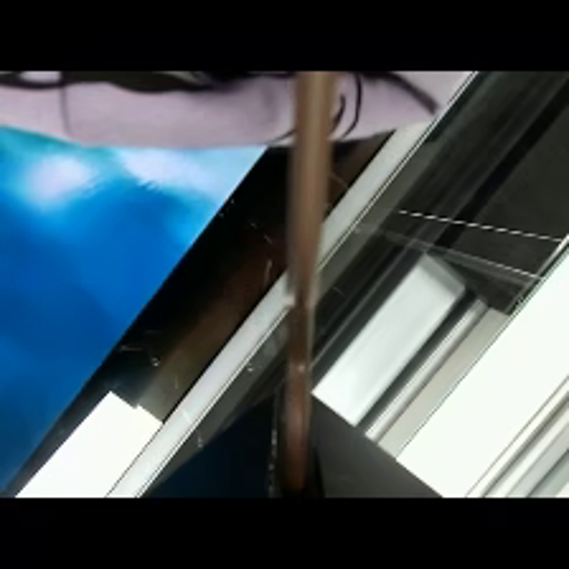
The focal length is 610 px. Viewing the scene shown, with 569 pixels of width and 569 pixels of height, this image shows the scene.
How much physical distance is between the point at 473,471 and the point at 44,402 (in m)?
0.195

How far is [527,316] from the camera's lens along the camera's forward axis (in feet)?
0.856

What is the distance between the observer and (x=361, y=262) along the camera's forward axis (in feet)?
0.868

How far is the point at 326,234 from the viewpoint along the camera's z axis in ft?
0.855

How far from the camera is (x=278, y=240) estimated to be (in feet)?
0.857

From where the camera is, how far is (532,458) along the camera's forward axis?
10.82 inches

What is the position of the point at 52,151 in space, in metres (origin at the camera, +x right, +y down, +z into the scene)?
(-0.084, -0.057, 0.240)

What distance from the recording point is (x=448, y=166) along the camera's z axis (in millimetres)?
256

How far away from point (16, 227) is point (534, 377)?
0.755ft

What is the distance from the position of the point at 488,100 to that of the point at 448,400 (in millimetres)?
129

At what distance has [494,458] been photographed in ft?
0.916

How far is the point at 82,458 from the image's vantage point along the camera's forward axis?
0.271 m

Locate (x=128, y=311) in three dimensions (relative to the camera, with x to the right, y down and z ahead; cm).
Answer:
(-5.8, 0.7, 26.0)

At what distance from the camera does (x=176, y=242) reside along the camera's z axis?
0.843 ft

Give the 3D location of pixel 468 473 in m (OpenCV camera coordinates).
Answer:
(0.093, 0.082, 0.280)

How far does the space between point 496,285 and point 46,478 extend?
0.697 ft

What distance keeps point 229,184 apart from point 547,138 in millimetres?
129

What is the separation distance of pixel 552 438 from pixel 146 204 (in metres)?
0.206
